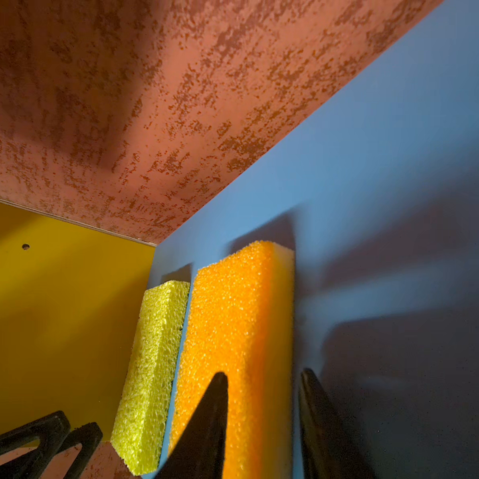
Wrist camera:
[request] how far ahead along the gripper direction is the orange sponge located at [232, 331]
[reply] 1.0 inches.
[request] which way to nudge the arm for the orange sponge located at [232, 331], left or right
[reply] Left.
